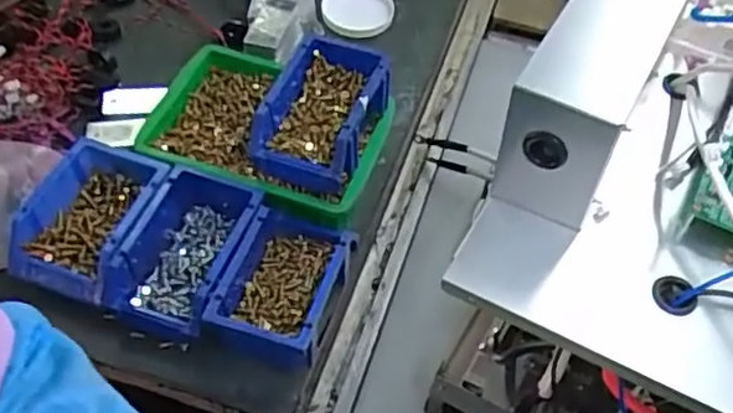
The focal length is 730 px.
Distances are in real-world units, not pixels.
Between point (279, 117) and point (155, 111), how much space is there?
0.189m

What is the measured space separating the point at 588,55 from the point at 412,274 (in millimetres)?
362

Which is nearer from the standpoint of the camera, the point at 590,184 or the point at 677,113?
the point at 590,184

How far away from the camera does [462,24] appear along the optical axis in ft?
3.515

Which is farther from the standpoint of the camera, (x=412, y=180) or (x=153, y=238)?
(x=412, y=180)

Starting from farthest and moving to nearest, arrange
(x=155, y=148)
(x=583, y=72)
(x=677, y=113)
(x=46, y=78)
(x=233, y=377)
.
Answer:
(x=46, y=78)
(x=155, y=148)
(x=233, y=377)
(x=677, y=113)
(x=583, y=72)

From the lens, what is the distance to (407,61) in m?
0.970

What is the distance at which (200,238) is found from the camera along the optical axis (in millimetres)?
791

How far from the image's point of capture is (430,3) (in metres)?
1.058

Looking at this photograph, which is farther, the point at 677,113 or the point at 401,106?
the point at 401,106

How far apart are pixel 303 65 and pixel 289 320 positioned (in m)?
0.284

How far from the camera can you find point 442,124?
0.972 metres

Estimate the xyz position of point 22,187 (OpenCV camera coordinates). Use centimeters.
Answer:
(-34.9, -1.8, 76.6)

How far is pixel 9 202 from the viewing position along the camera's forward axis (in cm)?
76.4

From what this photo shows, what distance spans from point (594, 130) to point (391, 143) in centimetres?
49.5

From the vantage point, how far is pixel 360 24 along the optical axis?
102.2cm

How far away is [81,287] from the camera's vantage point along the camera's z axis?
72.4 centimetres

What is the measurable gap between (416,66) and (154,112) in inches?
13.31

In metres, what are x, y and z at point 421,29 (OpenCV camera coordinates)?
(0.077, -0.245, 1.012)

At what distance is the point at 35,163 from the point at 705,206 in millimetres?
653

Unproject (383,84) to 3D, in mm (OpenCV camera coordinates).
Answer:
(20, -131, 789)

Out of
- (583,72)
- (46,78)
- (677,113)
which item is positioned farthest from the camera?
(46,78)

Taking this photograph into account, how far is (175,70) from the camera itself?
35.91 inches
